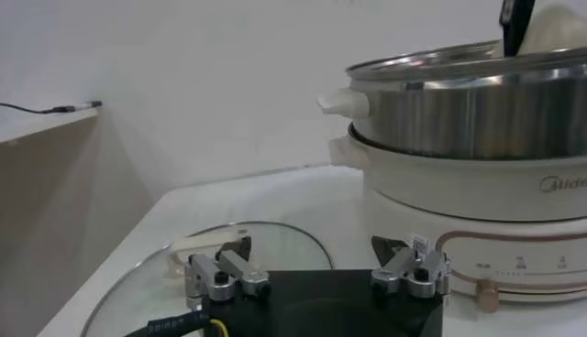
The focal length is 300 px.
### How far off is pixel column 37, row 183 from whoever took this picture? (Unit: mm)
681 mm.

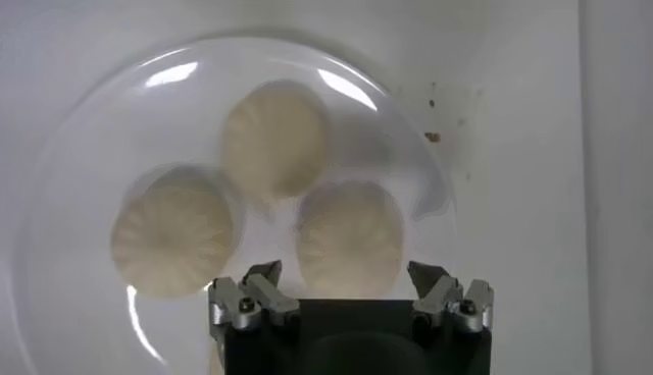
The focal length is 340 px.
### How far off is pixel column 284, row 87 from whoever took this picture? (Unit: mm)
252 mm.

